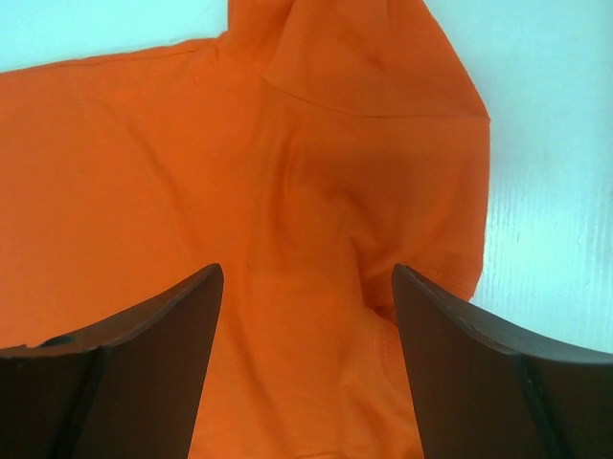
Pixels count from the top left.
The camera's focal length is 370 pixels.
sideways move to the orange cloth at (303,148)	Left 0.2 centimeters.
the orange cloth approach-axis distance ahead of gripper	13.8 centimeters.
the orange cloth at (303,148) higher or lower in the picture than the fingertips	Higher.
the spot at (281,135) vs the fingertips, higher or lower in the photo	Higher.
